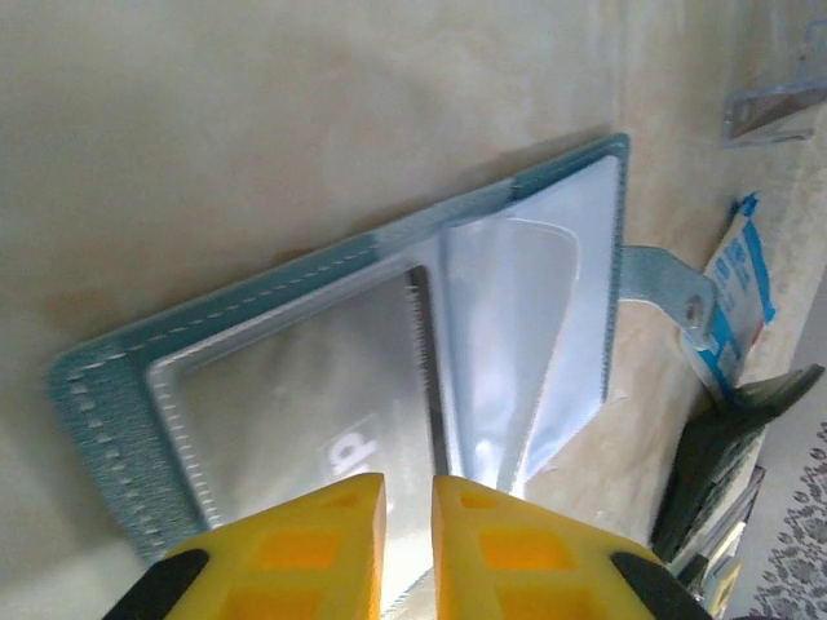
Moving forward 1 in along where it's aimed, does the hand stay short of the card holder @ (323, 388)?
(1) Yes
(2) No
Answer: (2) No
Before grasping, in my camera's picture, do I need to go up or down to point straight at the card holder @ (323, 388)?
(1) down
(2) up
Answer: (2) up
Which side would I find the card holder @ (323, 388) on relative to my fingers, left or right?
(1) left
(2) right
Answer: (1) left
